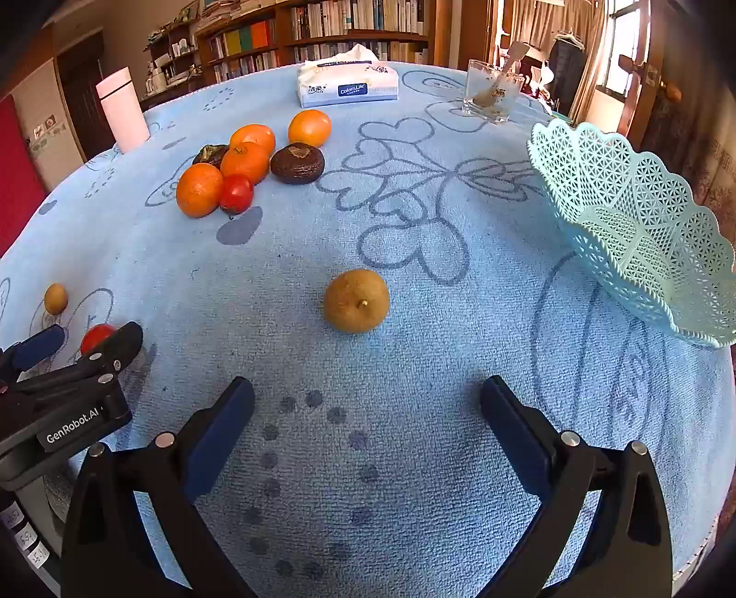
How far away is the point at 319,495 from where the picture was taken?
8.2cm

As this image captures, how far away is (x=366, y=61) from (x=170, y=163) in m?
0.277

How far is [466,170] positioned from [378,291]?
0.153 m

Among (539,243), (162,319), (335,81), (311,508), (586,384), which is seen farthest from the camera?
(335,81)

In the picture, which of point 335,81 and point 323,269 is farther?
point 335,81

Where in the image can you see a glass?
(490, 90)

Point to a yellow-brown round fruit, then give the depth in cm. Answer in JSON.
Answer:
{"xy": [357, 301], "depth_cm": 10.7}

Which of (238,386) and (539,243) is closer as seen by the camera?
(238,386)

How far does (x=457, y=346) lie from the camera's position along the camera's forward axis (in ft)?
0.387

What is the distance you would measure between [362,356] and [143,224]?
213 millimetres

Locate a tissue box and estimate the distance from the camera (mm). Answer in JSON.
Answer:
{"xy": [347, 85], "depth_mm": 271}

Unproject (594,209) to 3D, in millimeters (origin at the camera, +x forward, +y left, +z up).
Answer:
(168, -192, 77)

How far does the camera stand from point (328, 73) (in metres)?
0.261

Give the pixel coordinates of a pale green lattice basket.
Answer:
(644,221)

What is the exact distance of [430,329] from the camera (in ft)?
0.403

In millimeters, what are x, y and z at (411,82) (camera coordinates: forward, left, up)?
(348, -74, 349)

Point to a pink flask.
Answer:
[123, 111]

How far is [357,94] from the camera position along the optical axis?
0.283m

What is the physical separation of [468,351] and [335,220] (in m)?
0.106

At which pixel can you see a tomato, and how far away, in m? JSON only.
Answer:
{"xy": [236, 193], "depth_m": 0.162}

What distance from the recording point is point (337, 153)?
0.694ft

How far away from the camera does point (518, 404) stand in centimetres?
8.1

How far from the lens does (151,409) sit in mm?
98
